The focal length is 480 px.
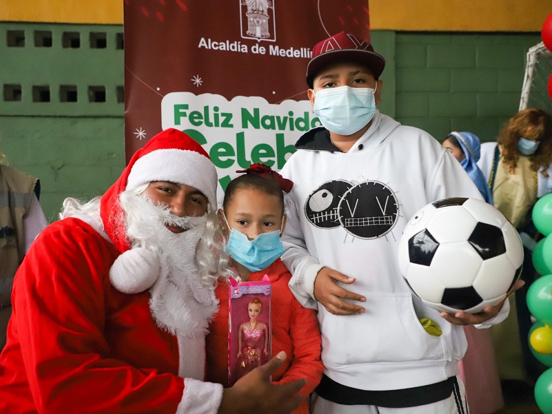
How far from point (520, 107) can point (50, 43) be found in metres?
3.80

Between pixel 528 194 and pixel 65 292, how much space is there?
3.15 m

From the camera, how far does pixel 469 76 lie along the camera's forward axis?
4200 millimetres

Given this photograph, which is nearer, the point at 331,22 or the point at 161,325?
the point at 161,325

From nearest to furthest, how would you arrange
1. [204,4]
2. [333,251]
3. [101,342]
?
[101,342], [333,251], [204,4]

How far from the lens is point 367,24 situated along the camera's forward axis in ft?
8.87

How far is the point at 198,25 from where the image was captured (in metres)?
2.45

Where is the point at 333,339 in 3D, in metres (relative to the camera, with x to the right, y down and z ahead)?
(0.18, 0.42, 1.52)

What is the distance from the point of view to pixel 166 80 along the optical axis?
94.6 inches

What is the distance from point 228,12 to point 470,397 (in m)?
2.59

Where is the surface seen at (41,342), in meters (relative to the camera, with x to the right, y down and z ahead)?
(-0.56, 0.32, 1.14)

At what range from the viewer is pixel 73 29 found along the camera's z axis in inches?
151

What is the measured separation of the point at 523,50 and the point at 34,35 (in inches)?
164

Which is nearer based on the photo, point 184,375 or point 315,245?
point 184,375

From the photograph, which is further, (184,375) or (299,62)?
(299,62)

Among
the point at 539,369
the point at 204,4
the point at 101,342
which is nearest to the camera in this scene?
the point at 101,342

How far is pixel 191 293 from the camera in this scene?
1436mm

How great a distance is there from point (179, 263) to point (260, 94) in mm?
1401

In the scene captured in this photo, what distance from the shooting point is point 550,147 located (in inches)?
132

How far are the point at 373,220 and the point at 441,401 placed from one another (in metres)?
0.60

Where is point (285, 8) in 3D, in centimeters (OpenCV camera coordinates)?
(5, -107, 257)

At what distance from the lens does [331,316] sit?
5.05ft

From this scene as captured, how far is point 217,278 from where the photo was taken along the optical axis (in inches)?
60.6
